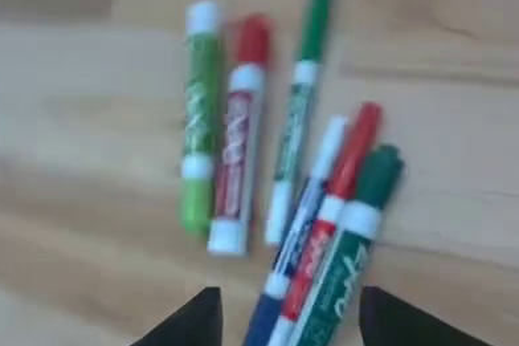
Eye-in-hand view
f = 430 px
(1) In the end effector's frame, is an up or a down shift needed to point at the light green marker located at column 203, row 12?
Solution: Up
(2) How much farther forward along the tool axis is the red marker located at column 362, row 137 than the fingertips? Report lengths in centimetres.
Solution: 10.4 centimetres
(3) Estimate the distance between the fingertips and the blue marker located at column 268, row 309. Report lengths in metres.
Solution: 0.096 metres
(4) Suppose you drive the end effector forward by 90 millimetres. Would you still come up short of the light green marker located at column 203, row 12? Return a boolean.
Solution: True
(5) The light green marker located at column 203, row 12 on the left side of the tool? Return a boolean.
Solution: True
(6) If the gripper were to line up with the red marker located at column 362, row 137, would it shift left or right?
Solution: Right
